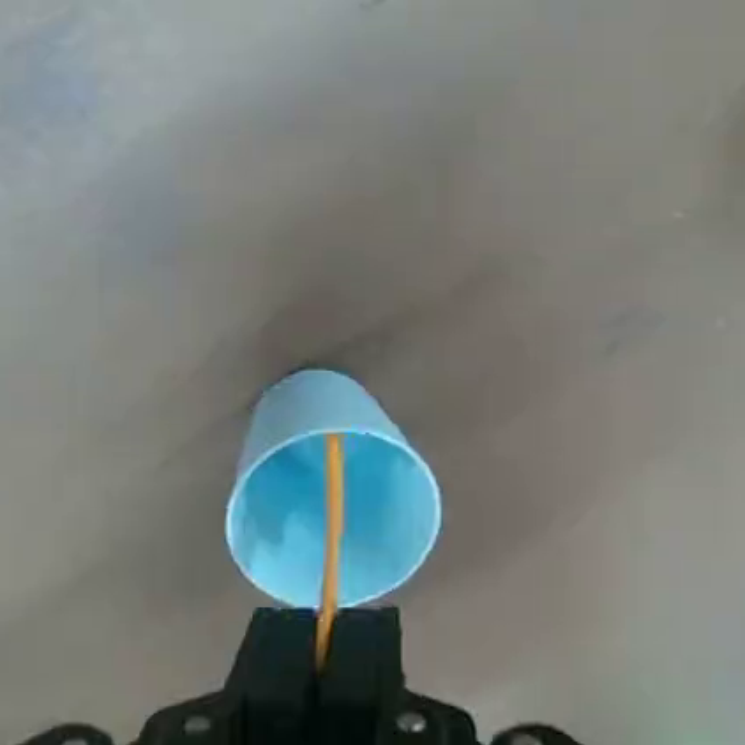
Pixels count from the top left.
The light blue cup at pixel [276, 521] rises 77 mm from the table.
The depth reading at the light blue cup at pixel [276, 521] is 283 mm.
